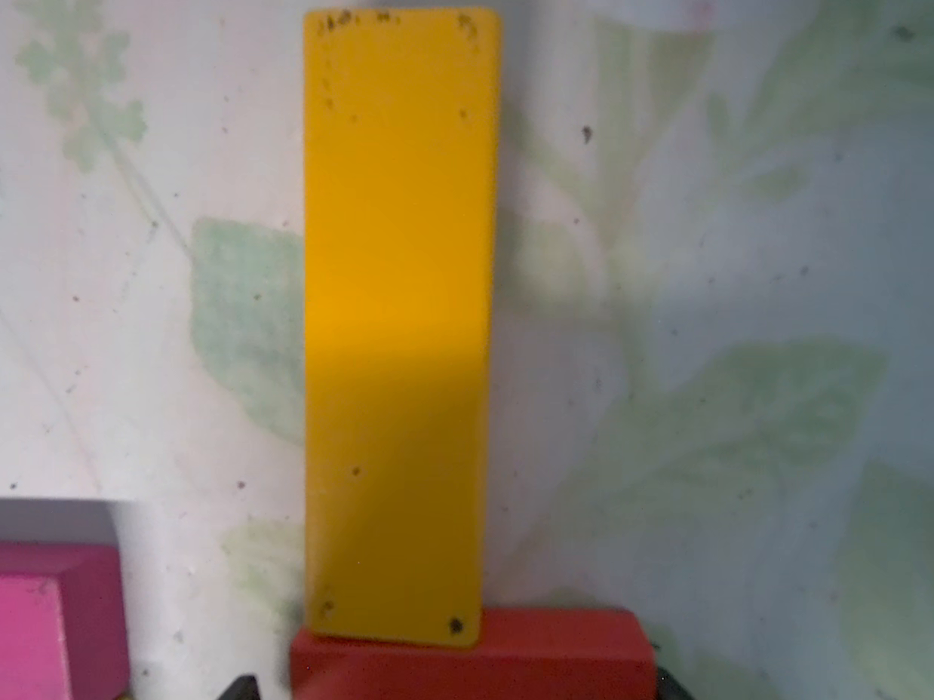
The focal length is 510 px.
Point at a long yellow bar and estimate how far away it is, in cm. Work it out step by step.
Location: (400, 70)
Edges: (305, 327), (489, 327)
Span in the image = 489 − 305 = 184 px
Actual span ≈ 2.8 cm
Distance = focal length × actual span ÷ span in the image = 510 × 2.8 ÷ 184 = 7.8 cm
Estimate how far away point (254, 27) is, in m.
0.089
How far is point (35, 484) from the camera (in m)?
0.104
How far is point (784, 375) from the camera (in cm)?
8.6
